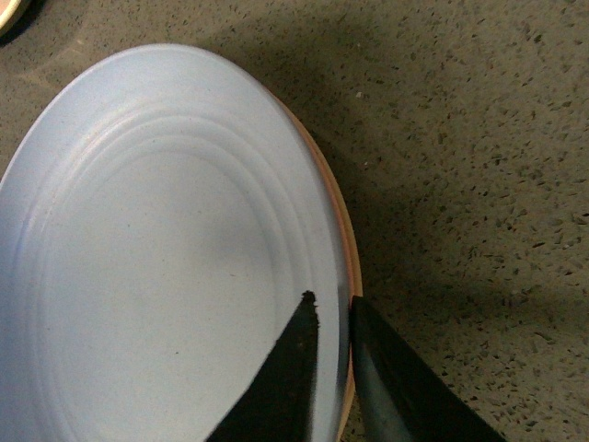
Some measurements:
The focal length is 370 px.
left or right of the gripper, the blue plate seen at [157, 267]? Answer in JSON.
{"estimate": "left"}
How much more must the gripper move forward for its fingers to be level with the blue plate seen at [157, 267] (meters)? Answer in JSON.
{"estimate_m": 0.057}
